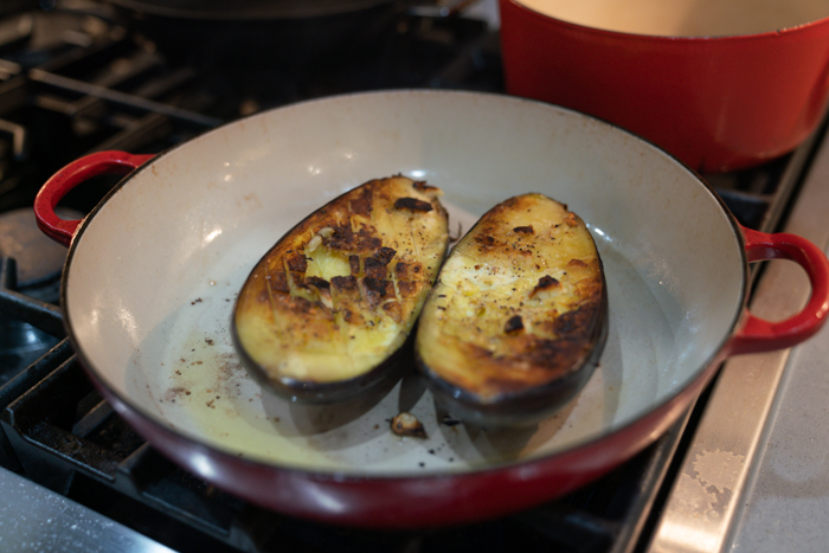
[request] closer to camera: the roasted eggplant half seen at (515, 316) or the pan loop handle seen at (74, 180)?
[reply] The roasted eggplant half.
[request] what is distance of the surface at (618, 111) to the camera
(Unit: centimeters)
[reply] 42 centimeters.
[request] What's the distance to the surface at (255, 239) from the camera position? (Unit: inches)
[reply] 16 inches.
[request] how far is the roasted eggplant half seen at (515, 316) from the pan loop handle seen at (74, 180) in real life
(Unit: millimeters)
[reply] 213 millimeters.
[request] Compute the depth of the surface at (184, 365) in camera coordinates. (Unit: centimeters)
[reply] 35 centimeters.
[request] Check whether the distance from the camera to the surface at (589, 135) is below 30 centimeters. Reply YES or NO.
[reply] NO.
